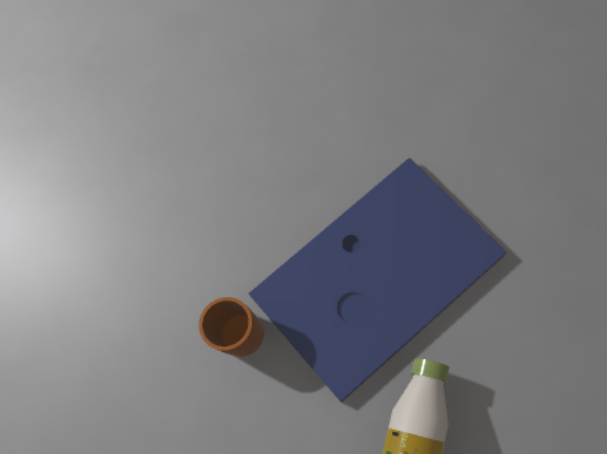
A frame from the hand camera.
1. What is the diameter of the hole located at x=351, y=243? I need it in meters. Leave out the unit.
0.017
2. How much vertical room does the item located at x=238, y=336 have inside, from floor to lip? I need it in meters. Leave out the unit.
0.051
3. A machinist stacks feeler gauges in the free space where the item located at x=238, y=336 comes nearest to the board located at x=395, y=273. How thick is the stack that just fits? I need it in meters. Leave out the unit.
0.007
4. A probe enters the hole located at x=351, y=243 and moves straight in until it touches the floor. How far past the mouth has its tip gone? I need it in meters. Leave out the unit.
0.008
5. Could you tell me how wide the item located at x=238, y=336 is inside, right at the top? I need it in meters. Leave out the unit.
0.039
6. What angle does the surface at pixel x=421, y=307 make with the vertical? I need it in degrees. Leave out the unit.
90
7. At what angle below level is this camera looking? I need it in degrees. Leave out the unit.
68
